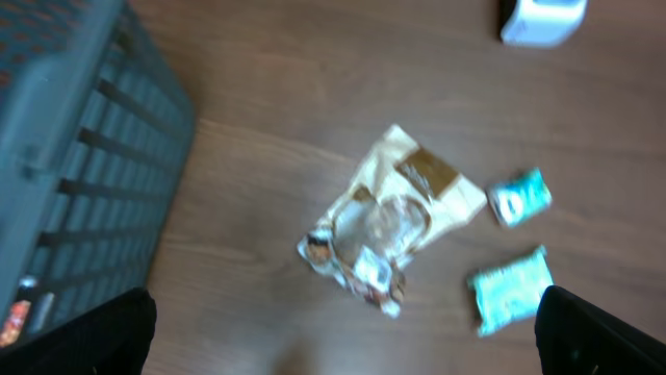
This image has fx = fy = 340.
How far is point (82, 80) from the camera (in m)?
0.214
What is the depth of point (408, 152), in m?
0.465
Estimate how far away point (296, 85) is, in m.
0.478
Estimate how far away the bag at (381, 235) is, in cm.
44.9
